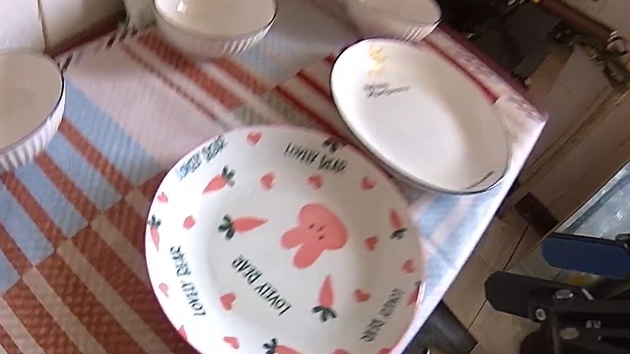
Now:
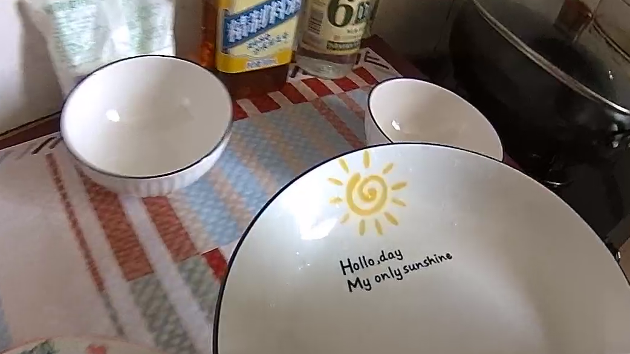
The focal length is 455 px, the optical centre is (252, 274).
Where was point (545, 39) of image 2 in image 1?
out of view
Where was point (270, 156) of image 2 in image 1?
[286, 29]
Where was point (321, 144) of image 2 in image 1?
[314, 19]
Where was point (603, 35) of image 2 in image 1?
out of view
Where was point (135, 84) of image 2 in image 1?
out of view
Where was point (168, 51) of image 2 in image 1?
out of view
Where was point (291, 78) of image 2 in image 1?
out of view
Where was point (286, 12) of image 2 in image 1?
out of view
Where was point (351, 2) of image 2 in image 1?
out of view
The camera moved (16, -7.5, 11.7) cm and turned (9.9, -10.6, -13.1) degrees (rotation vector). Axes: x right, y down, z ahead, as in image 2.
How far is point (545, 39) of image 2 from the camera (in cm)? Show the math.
Same point in image 1: out of view, so can't triangulate
Depth ≈ 36.8 cm
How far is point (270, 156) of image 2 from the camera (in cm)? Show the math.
Same point in image 1: (286, 29)
Lens distortion: too large to triangulate
Depth ≈ 35.5 cm
